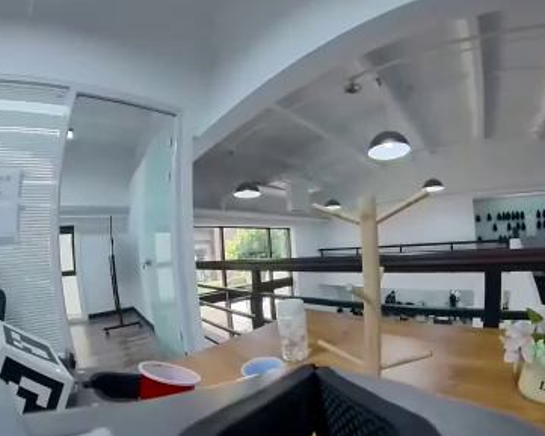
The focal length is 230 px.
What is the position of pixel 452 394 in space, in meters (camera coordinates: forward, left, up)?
(0.241, -0.302, -0.301)

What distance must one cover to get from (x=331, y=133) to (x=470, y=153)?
3.819 m

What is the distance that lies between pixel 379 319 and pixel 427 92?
4624mm

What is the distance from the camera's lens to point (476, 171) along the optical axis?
14.616ft

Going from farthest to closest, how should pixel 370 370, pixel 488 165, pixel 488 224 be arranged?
1. pixel 488 224
2. pixel 488 165
3. pixel 370 370

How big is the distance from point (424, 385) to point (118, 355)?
9.832 ft

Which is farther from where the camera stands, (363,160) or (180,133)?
(363,160)

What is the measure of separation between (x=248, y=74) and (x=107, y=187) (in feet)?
11.561

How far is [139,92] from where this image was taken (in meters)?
1.802

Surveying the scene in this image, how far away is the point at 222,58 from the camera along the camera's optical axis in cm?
207.7

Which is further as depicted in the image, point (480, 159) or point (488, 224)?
point (488, 224)

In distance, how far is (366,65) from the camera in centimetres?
276.1

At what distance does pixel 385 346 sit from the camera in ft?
1.588

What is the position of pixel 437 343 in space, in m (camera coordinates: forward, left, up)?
(0.432, -0.419, -0.318)

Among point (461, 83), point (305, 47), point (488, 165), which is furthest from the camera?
point (488, 165)

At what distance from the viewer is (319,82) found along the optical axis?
3.185m

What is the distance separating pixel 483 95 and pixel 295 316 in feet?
16.041

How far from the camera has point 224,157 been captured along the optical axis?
17.066 feet

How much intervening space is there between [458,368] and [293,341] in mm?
376

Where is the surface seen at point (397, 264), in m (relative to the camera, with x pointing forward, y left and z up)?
(0.807, -0.500, -0.180)

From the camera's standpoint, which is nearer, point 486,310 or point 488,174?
point 486,310

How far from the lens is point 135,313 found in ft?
12.872

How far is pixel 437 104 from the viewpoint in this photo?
352.4 centimetres
